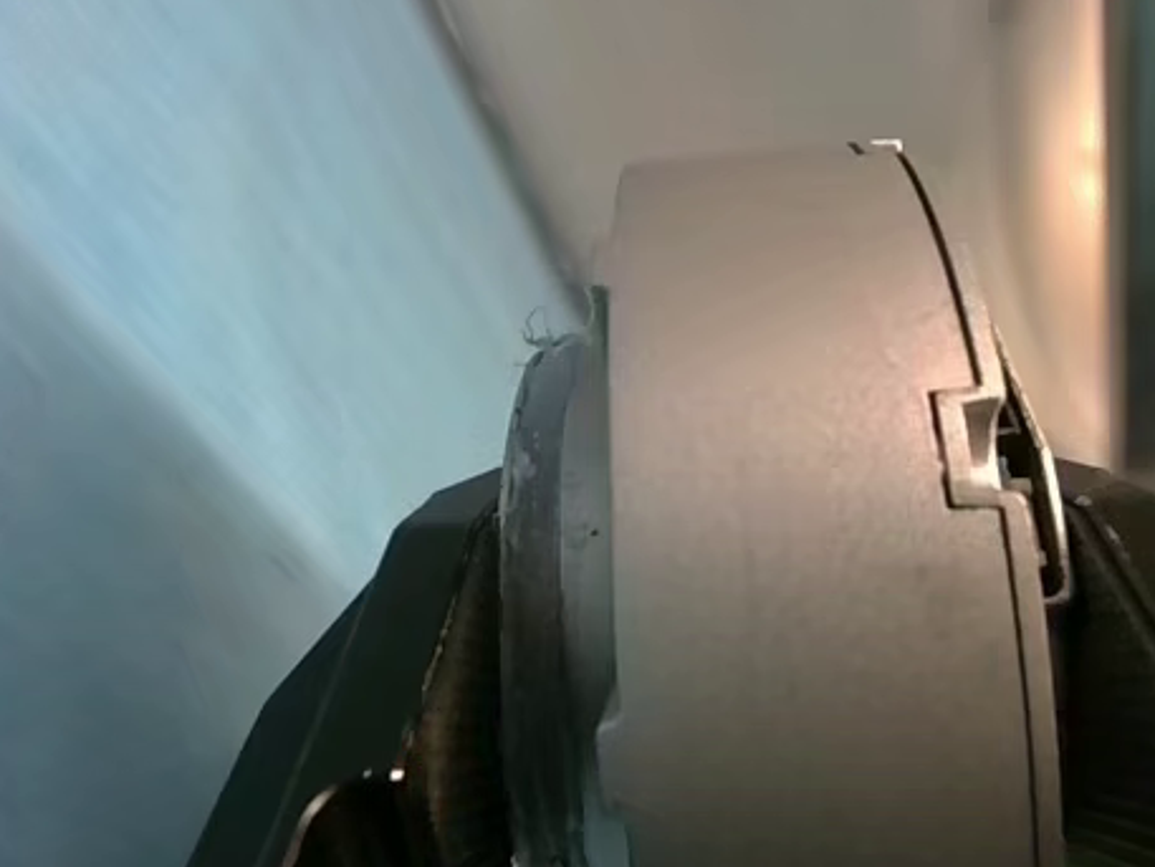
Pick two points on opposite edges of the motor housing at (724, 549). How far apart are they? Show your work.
True size ≈ 4.2 cm
Edges: (503, 551), (1059, 547)
Apparent size = √((1059 − 503)² + (551 − 547)²) = 556 px
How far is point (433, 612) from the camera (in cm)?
7.1
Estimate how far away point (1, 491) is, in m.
0.098
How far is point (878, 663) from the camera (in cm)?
6.4
